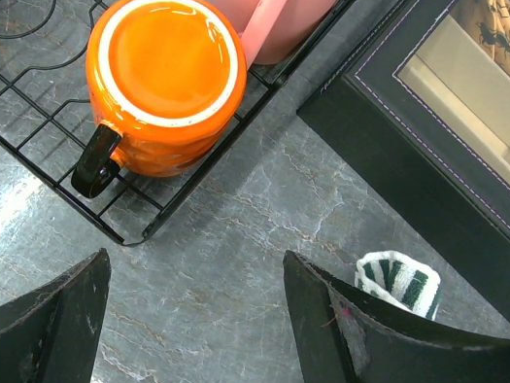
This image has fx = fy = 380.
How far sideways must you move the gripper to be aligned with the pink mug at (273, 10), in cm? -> 4.3 cm to the right
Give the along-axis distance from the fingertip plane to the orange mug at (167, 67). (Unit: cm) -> approx. 9.9 cm
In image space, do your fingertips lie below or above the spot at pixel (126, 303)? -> above
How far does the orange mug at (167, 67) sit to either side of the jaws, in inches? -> 0.6 in to the left
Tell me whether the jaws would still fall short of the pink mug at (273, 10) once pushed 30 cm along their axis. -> no
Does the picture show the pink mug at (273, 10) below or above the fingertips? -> above
